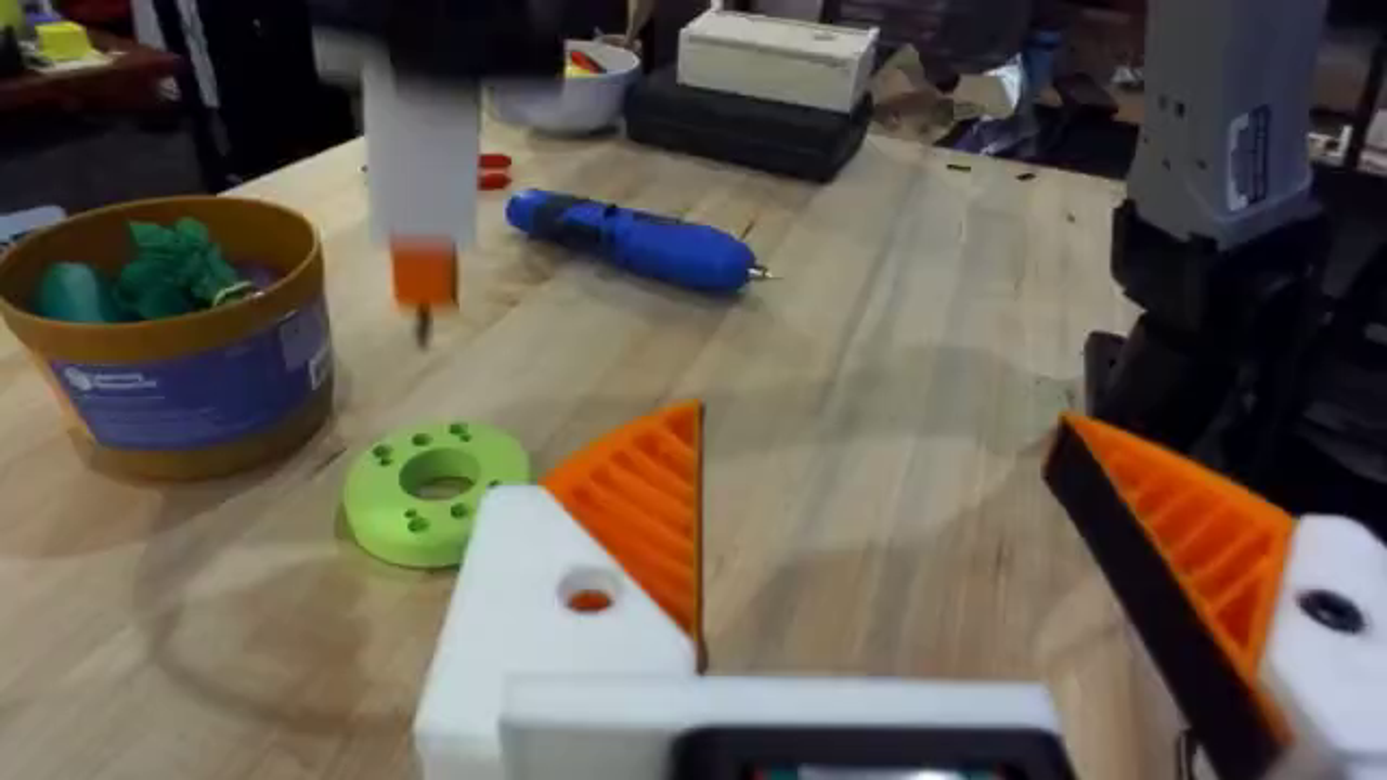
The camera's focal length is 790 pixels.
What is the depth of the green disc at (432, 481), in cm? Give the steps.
Actual size ≈ 8.5 cm
Edge pixels: (373, 553), (480, 425)
Size in the image = √((480 - 373)² + (553 - 425)²) = 167 px
Distance = focal length · actual size / size in the image = 790 · 8.5 / 167 = 40.2 cm
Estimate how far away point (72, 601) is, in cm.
33.3
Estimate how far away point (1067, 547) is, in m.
0.404
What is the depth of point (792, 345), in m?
0.542
